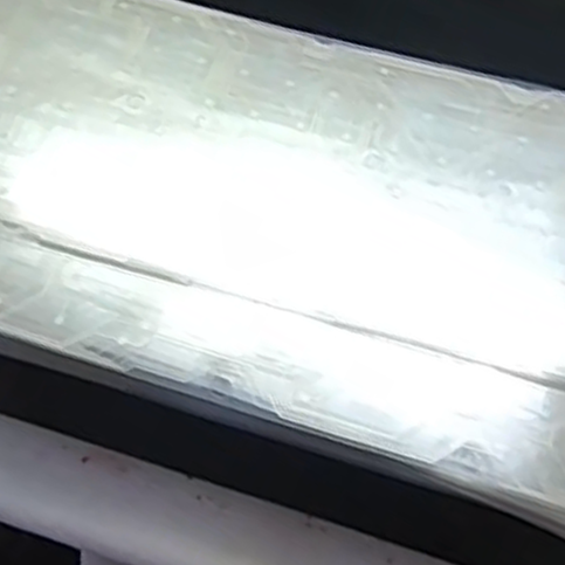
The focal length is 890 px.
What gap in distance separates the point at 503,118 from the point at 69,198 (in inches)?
6.83

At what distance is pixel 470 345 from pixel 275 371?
0.070 m

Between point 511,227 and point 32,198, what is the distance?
180 millimetres

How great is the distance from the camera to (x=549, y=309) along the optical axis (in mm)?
324

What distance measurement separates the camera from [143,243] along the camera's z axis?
326 millimetres

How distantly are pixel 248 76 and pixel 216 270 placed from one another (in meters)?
0.087

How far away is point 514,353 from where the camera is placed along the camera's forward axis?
1.044ft

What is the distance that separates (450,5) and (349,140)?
20.6 centimetres

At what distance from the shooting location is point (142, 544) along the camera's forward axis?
0.350m

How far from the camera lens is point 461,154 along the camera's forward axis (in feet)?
1.142

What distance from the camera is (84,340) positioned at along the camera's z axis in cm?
30.8

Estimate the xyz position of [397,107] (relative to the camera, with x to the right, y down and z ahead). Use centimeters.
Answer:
(4.6, -7.1, 35.8)

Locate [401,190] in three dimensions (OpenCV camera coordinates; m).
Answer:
(0.045, -0.036, 0.340)

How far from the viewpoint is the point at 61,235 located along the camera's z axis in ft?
1.068

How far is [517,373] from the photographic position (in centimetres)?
31.5

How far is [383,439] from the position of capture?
302 mm

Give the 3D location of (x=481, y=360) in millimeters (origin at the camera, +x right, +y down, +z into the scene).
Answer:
(69, 27, 317)
